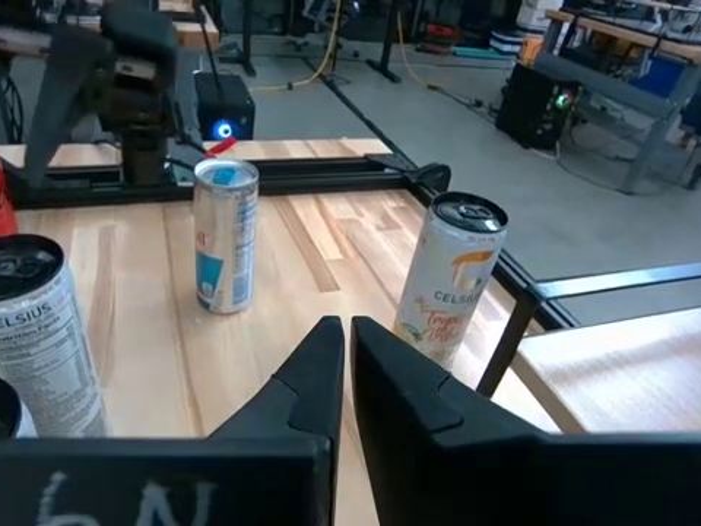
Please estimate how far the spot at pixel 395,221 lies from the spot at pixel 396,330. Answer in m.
0.254
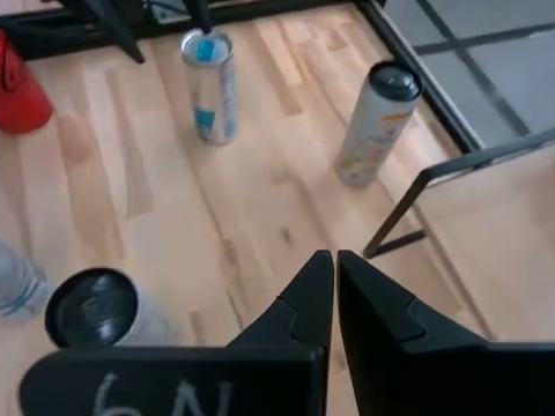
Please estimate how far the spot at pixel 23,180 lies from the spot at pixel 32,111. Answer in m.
0.082
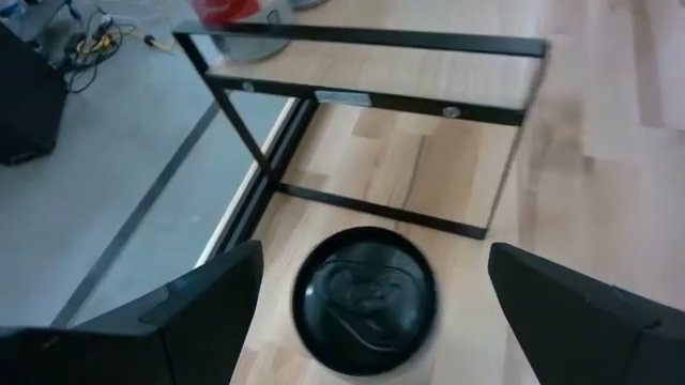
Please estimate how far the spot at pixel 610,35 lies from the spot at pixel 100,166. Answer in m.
1.984
